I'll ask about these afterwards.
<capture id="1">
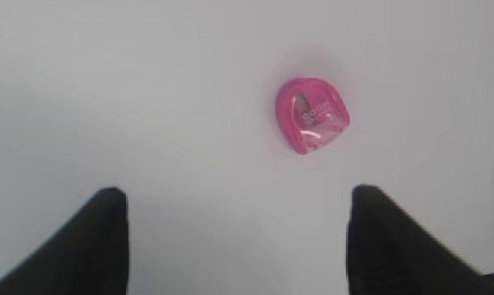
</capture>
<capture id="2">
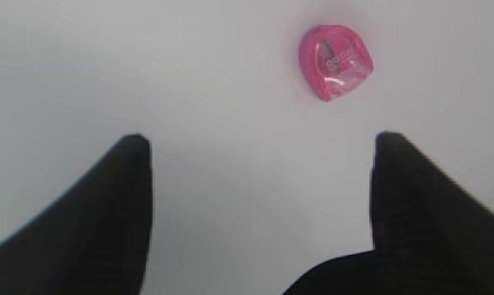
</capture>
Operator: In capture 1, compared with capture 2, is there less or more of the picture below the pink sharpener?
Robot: less
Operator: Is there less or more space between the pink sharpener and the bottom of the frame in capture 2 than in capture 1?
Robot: more
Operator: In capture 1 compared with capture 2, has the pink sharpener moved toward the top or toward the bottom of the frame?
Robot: toward the bottom
